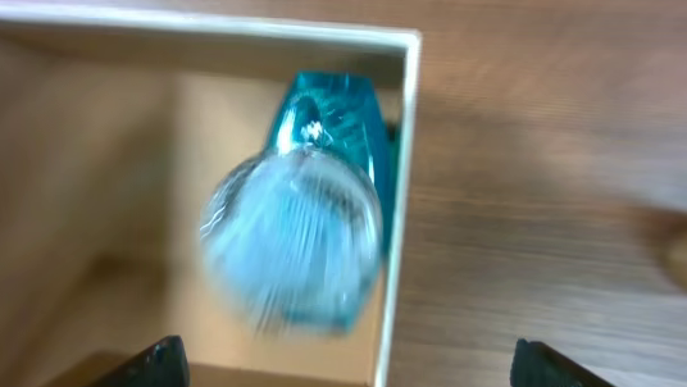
[request] Check whether the point at 231,107 lies at a greater depth than the point at 9,78.
[reply] yes
[request] How far does the point at 558,159 lie from the point of view of this shot? Reply in plain English.
[reply] 23 cm, roughly.
[request] What's the z-distance of the point at 99,219 from the camera? Reply in plain English.
[reply] I'd say 26 cm.
[request] Distance of the point at 546,55 from the lens? Reply in plain English.
[reply] Around 23 cm.
[request] Where along the depth axis is the point at 95,182, counting from the camera? Reply in plain English.
[reply] 26 cm or so.
